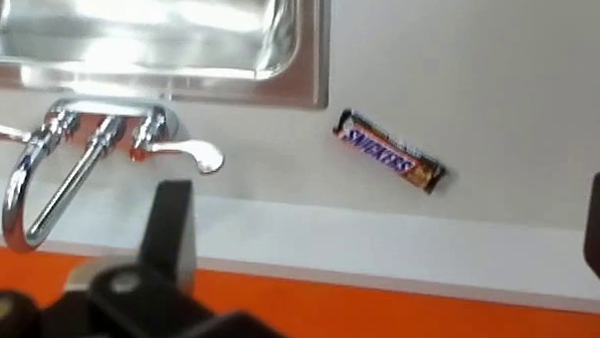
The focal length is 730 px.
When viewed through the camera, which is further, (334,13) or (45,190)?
(45,190)

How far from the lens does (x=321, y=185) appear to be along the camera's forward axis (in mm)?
821

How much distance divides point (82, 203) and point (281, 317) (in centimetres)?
27.9

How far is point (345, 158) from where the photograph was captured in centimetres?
79.6

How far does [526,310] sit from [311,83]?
0.998ft

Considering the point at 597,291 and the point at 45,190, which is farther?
the point at 45,190

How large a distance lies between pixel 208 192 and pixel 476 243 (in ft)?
0.99

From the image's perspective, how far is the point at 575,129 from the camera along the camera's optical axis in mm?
737

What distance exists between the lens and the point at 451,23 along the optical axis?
2.279ft

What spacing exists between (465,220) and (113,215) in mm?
391

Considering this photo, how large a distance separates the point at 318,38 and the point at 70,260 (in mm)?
356

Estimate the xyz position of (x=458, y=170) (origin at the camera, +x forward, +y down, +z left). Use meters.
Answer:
(0.783, 0.001, -0.165)

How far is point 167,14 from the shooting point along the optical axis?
0.84 meters

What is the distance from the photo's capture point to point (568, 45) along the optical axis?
69.1cm

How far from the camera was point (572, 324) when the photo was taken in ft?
2.37

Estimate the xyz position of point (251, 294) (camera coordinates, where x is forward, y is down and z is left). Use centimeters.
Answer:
(74.7, 12.5, 5.0)

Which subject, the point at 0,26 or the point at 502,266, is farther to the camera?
the point at 0,26

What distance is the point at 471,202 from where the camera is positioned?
2.635 feet

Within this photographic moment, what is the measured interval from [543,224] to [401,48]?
0.25m

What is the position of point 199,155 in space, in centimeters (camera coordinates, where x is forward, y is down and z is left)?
(73.2, -1.4, 10.2)

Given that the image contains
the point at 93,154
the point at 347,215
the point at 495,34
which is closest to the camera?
the point at 495,34

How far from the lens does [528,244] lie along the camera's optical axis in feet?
2.59

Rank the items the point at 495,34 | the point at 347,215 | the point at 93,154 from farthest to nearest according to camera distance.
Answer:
the point at 347,215, the point at 93,154, the point at 495,34
